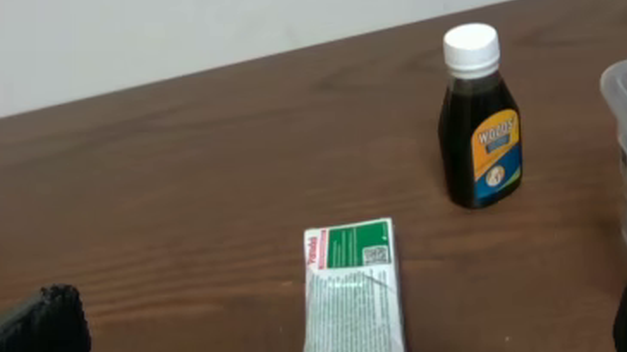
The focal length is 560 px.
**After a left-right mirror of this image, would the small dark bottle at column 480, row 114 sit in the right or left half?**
left

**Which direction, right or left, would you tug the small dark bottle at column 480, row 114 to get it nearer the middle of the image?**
left

